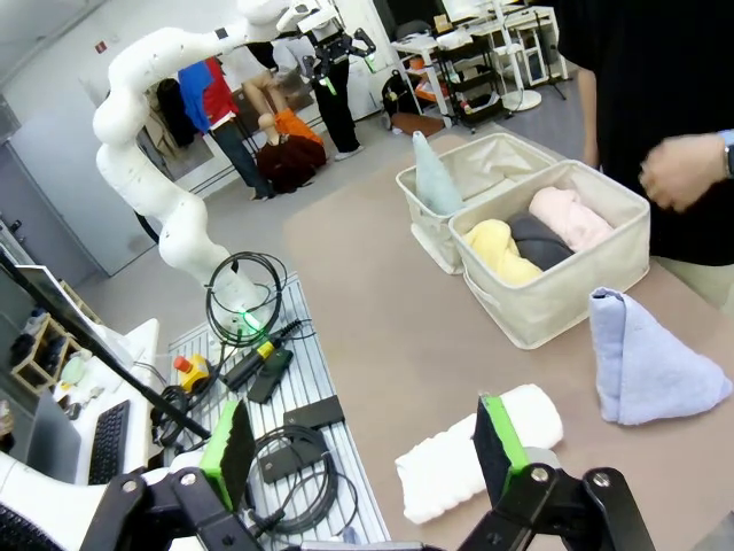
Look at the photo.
> How far would I have to move to get from the surface at column 565, row 75 to the light blue cone towel at column 648, row 359 in a straight line in cm? Just the number. It may not be in the frame, in which case answer "can't see it".
379.3
> Can the camera see the white rolled towel right now? Write 1 for yes and 0 for no.
1
> Locate the pale green cone towel with one point. It may not be in the frame, in which case answer "can't see it".
column 435, row 175
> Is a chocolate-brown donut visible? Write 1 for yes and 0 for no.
0
